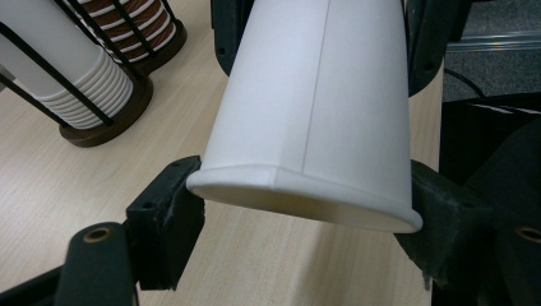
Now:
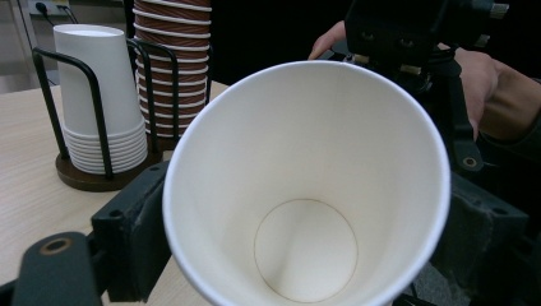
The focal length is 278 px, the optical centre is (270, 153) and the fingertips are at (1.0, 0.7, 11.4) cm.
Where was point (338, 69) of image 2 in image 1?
out of view
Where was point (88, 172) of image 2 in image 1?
[90, 127]
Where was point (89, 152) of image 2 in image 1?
[73, 108]
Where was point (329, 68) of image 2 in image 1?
out of view
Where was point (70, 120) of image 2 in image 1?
[34, 87]
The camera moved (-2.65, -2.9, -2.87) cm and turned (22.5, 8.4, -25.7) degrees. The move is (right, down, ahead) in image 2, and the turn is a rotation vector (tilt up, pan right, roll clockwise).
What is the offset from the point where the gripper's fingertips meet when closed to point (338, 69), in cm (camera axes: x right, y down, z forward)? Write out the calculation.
Same point in image 1: out of view, so can't triangulate
Depth by eye: about 8.4 cm
Right of the camera = (x - centre x) * depth / focal length = (338 - 270) * 8.4 / 278 = 2.1 cm
Down from the camera = (y - centre y) * depth / focal length = (69 - 153) * 8.4 / 278 = -2.5 cm
Offset = (right, down, depth) - fingertips = (2.1, -2.5, 8.4) - (1.0, 0.7, 11.4) = (1.1, -3.2, -3.0) cm
Would the fingertips close on that exact spot? no
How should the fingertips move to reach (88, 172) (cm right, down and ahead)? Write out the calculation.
Same point in image 1: (90, 127)
Lens distortion: small
Corrected for the turn = (90, 127) rotated by (-22.5, -8.4, 25.7) degrees = (39, 144)
Parallax in x = 39 - 88 = -49 px
Pixels from centre = 39 - 270 = -231 px
Depth = (focal length * move right - pixels from centre * move ahead) / parallax = (278 * (-2.65) - (-231) * (-2.87)) / (-49) = (-736.7 - 662.97) / (-49) = -1399.67 / (-49) = 28.6 cm
Right of the camera: about -18.9 cm
Down from the camera: about 2.0 cm
Offset = (right, down, depth) - fingertips = (-18.9, 2.0, 28.6) - (1.0, 0.7, 11.4) = (-19.9, 1.3, 17.2) cm
Would the fingertips close on that exact spot? no
